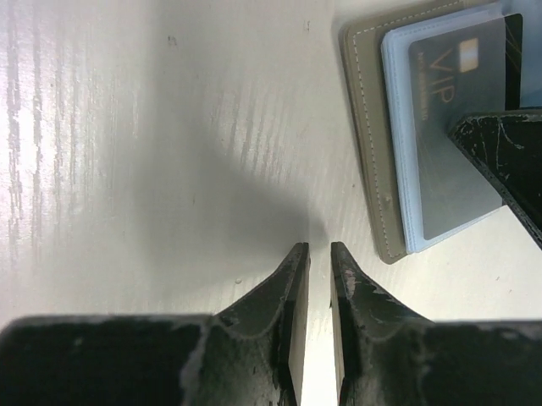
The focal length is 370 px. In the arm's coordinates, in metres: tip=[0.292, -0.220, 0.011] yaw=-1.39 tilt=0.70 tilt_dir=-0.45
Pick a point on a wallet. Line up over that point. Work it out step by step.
Wallet: at (366, 127)
Spot straight below the gripper: (315, 247)
Error right in the picture ≈ 0.022 m
Error up in the picture ≈ 0.048 m
Picture right, in the arm's axes = (cos(yaw), sin(yaw)) = (cos(-1.39), sin(-1.39)) = (0.180, -0.984)
Picture up, in the arm's axes = (-sin(yaw), cos(yaw)) = (0.984, 0.180)
Move = error right × picture right + error up × picture up = 0.022 × (0.180, -0.984) + 0.048 × (0.984, 0.180) = (0.051, -0.013) m
Target = tip + move = (0.292, -0.220) + (0.051, -0.013) = (0.343, -0.233) m
Distance to move = √(0.051² + (-0.013)²) = 0.053 m
Lined up to begin with (within 0.02 m)? 0.053 ≥ 0.02, so no
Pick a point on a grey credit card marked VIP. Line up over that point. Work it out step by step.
Grey credit card marked VIP: at (451, 186)
Spot straight below the gripper: (315, 247)
Error right in the picture ≈ 0.061 m
Error up in the picture ≈ 0.020 m
Picture right, in the arm's axes = (cos(yaw), sin(yaw)) = (cos(-1.39), sin(-1.39)) = (0.180, -0.984)
Picture up, in the arm's axes = (-sin(yaw), cos(yaw)) = (0.984, 0.180)
Move = error right × picture right + error up × picture up = 0.061 × (0.180, -0.984) + 0.020 × (0.984, 0.180) = (0.031, -0.056) m
Target = tip + move = (0.292, -0.220) + (0.031, -0.056) = (0.323, -0.276) m
Distance to move = √(0.031² + (-0.056)²) = 0.064 m
Lined up to begin with (within 0.02 m)? 0.064 ≥ 0.02, so no
